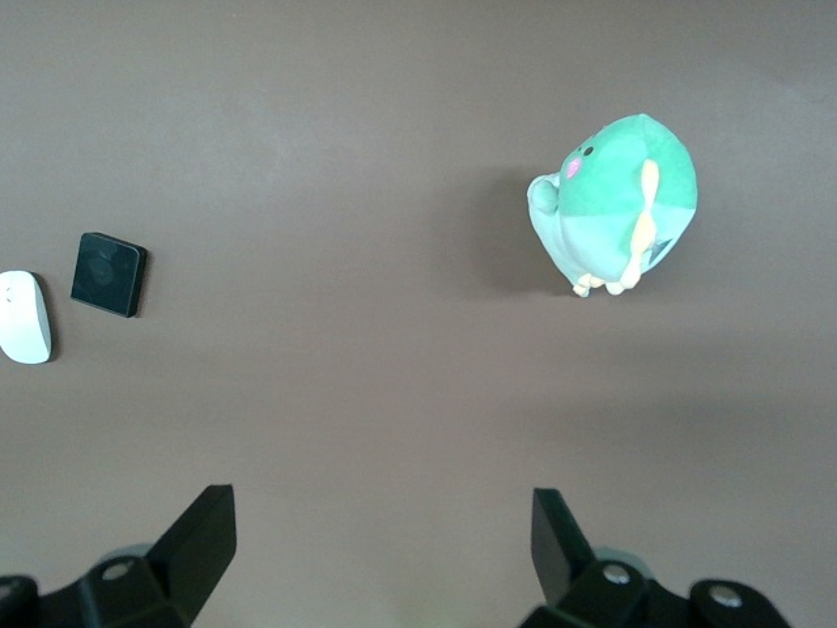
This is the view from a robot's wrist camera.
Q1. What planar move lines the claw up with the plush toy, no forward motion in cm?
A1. Right 15.3 centimeters / up 11.0 centimeters.

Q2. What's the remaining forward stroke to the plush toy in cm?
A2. 22.6 centimeters.

